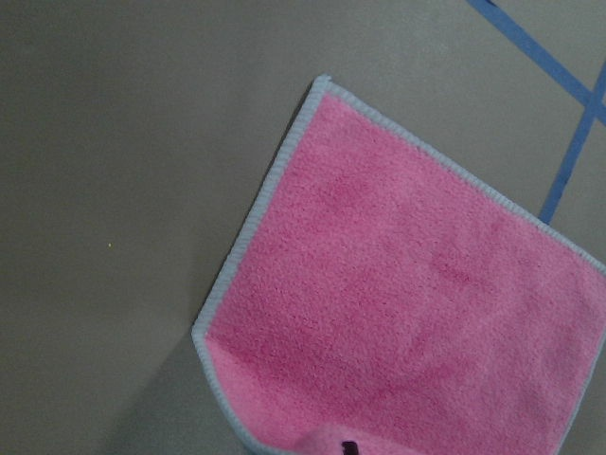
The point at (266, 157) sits 20 centimetres from the camera.
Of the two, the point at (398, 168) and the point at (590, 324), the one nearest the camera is the point at (398, 168).
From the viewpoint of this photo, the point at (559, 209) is 27 centimetres away.
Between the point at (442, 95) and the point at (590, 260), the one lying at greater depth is the point at (590, 260).
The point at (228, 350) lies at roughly 20 centimetres from the camera.
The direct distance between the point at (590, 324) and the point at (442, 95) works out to 18 centimetres.
